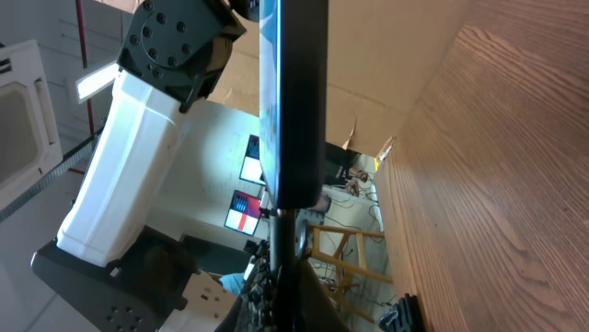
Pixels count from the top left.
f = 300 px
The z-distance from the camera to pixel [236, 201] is 352.0 centimeters.
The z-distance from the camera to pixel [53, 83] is 260.5 centimeters.
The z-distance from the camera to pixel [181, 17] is 19.9 centimeters.
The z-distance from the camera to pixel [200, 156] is 365.7 centimeters.
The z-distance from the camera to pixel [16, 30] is 218.4 centimeters.
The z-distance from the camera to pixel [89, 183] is 25.3 centimeters.
